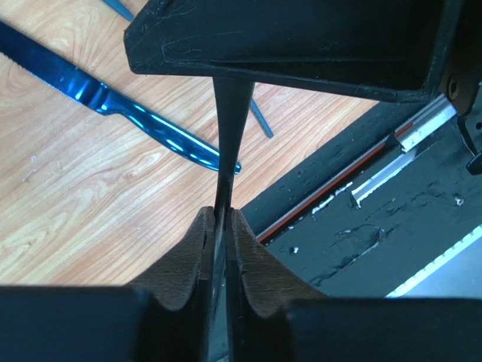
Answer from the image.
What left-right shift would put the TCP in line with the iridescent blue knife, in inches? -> Left by 3 inches
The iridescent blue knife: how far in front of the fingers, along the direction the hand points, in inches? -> About 5 inches
